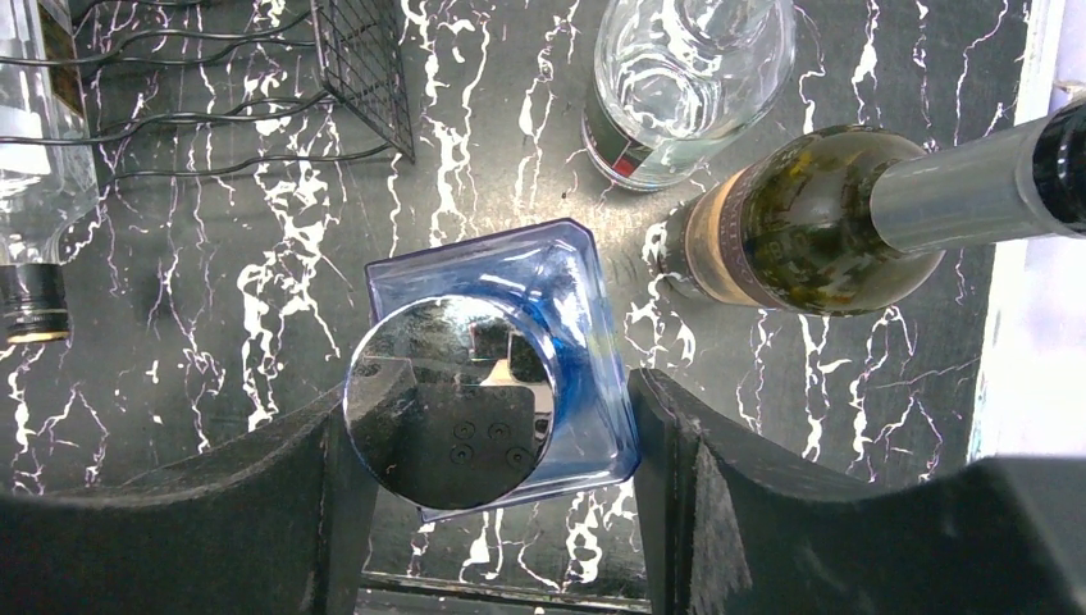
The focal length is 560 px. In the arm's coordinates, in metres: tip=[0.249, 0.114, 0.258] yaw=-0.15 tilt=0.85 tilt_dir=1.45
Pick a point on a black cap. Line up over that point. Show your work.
Black cap: at (32, 282)
Spot straight below the gripper: (514, 378)
Offset right in the image ≈ -0.303 m
Offset up in the image ≈ 0.034 m
Image right, in the arm's axes = (cos(yaw), sin(yaw)) = (cos(-0.15), sin(-0.15)) = (0.989, -0.149)
Image up, in the arm's axes = (-sin(yaw), cos(yaw)) = (0.149, 0.989)
Move = offset right · image right + offset up · image up = -0.303 · (0.989, -0.149) + 0.034 · (0.149, 0.989) = (-0.295, 0.079) m
New position = tip + move = (0.249, 0.114) + (-0.295, 0.079) = (-0.046, 0.193) m
Distance to move = √((-0.295)² + 0.079²) = 0.305 m
Lined up before moving (within 0.02 m)? 0.305 ≥ 0.02, so no
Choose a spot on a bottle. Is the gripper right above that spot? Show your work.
Bottle: at (692, 54)
Spot straight below the gripper: (514, 378)
Offset right in the image ≈ 0.068 m
Offset up in the image ≈ 0.123 m
Image right, in the arm's axes = (cos(yaw), sin(yaw)) = (cos(-0.15), sin(-0.15)) = (0.989, -0.149)
Image up, in the arm's axes = (-sin(yaw), cos(yaw)) = (0.149, 0.989)
Move = offset right · image right + offset up · image up = 0.068 · (0.989, -0.149) + 0.123 · (0.149, 0.989) = (0.086, 0.112) m
New position = tip + move = (0.249, 0.114) + (0.086, 0.112) = (0.335, 0.226) m
Distance to move = √(0.086² + 0.112²) = 0.141 m
Lined up (within 0.02 m)? 0.141 ≥ 0.02, so no
